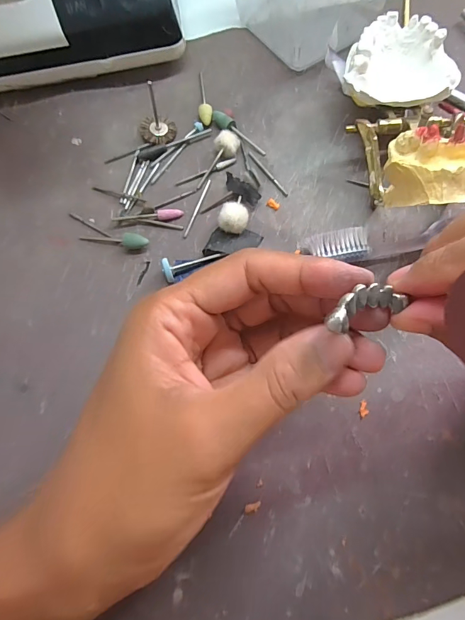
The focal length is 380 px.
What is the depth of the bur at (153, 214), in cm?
24.4
